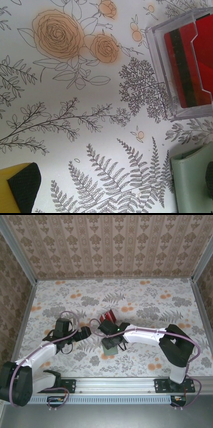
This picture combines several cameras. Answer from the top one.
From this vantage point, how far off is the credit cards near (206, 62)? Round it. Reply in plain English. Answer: 17 cm from the camera.
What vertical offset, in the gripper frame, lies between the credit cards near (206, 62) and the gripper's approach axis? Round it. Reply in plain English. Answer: 4 cm up in the tool frame.
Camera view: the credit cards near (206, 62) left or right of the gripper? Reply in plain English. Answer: Hmm, right.
